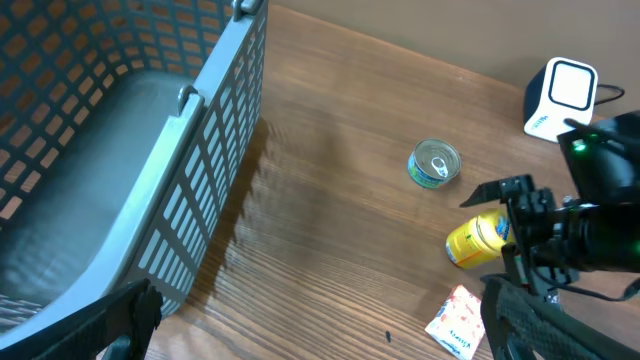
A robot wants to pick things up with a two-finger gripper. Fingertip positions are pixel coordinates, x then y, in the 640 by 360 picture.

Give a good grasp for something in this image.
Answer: [[407, 151], [454, 183]]

